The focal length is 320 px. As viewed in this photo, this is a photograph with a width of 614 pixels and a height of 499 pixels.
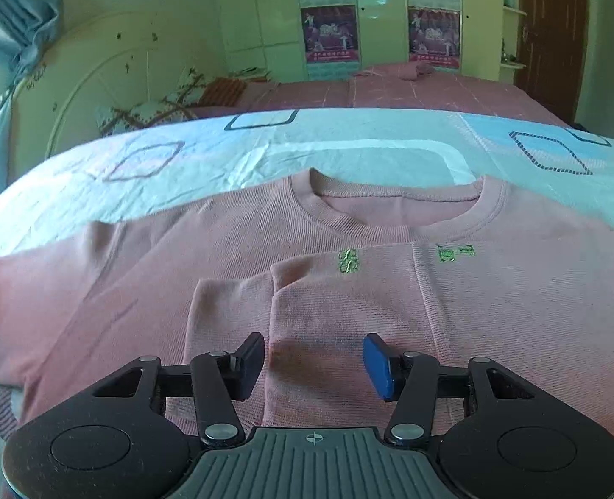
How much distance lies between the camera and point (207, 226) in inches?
10.13

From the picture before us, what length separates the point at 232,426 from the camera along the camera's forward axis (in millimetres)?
58

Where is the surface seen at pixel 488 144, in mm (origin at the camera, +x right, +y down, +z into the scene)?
(221, -132, 328)

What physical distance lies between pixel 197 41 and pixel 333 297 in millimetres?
2078

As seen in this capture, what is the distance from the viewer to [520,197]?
234 millimetres

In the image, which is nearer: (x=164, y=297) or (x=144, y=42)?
(x=164, y=297)

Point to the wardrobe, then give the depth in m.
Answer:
(383, 18), 1.717 m

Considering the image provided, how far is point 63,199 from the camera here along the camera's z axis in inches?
14.05

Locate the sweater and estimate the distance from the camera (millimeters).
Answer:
(506,293), 172 millimeters

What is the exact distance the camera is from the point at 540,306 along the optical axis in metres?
0.160

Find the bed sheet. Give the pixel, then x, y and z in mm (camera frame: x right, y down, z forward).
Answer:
(358, 149), at (56, -111, 336)

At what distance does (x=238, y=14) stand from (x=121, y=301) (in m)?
2.412

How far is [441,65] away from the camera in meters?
1.871

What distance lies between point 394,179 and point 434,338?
0.172m

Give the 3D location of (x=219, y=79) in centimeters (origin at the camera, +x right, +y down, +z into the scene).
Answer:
(-47.8, -93.0, 151.0)

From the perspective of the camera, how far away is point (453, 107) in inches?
42.00

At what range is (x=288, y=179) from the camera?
280 millimetres

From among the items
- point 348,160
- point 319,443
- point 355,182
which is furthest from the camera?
point 348,160

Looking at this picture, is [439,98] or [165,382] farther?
[439,98]

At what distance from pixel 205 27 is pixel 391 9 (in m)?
1.257
